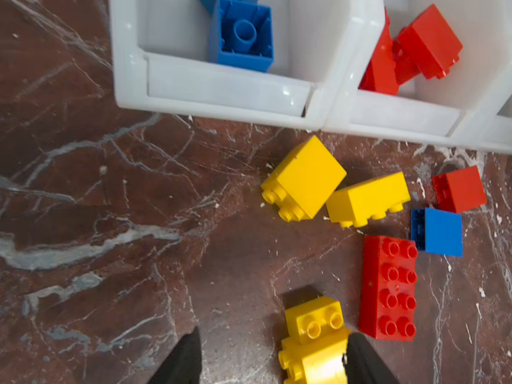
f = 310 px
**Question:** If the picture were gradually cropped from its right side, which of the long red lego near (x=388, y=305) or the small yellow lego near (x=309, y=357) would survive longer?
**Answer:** the small yellow lego

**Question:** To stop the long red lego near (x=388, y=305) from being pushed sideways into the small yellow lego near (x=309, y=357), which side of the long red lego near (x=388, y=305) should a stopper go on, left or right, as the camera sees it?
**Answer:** left

